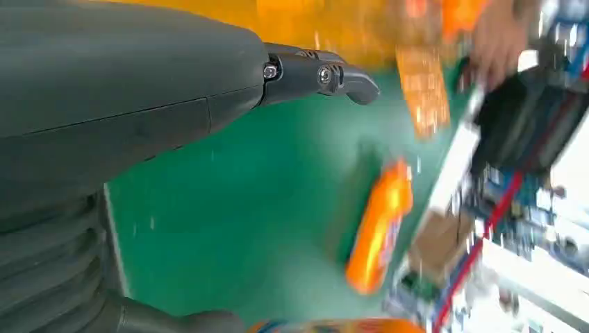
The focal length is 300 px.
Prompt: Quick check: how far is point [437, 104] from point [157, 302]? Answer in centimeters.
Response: 43.5

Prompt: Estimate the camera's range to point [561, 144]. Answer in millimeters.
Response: 1288

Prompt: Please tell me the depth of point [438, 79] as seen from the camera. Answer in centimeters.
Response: 44.1

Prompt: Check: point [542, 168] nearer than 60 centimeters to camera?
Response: no

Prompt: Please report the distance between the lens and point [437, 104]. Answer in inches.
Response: 17.0

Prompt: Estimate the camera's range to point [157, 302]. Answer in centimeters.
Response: 29.6

